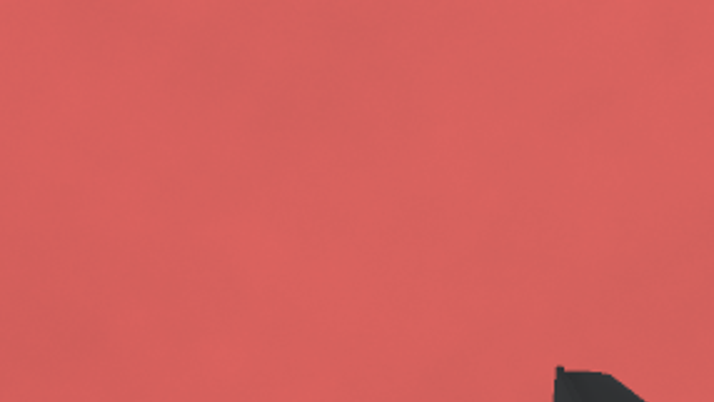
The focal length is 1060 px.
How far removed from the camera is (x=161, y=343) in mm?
250

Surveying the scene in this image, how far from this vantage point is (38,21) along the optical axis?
21.2cm

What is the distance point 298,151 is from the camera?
0.754ft

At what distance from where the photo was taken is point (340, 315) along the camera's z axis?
250 millimetres
